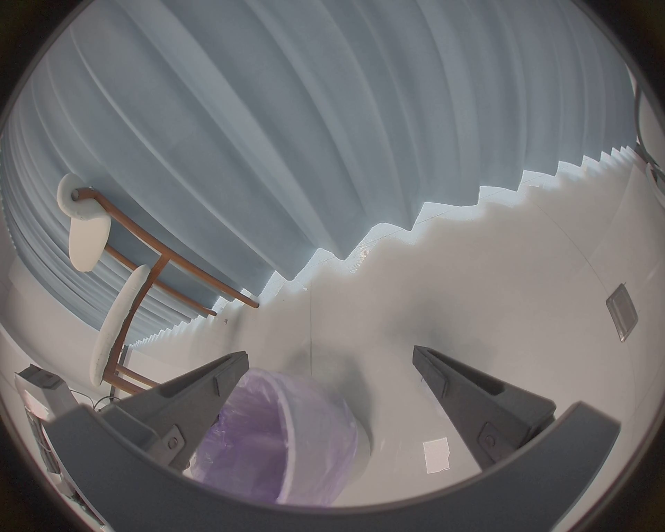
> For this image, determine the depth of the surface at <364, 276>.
about 20.9 in
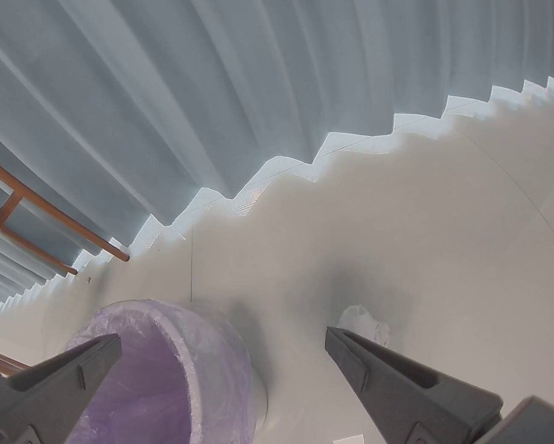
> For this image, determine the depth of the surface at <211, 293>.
about 18.2 in
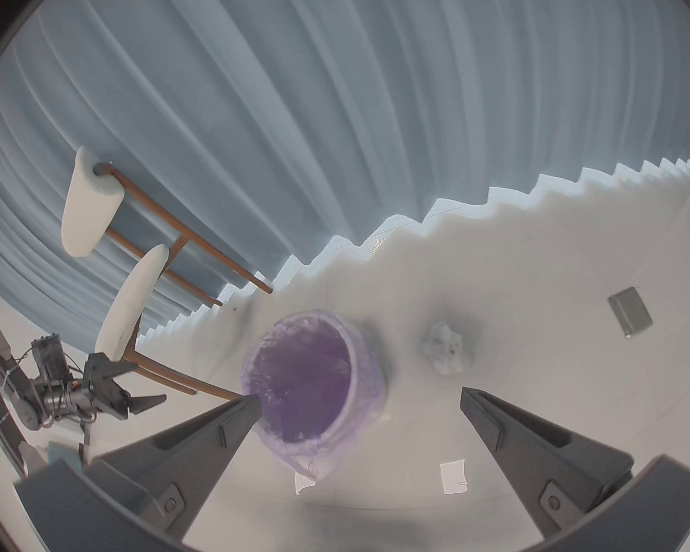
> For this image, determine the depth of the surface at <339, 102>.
about 17.8 in
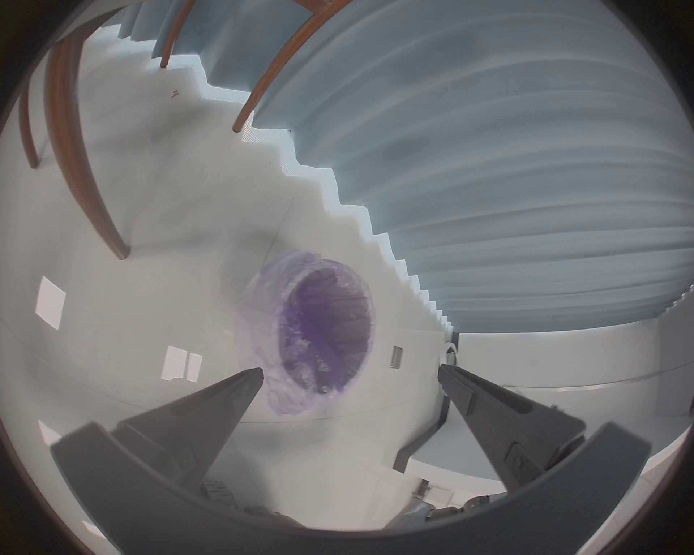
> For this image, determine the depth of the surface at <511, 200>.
about 17.9 in
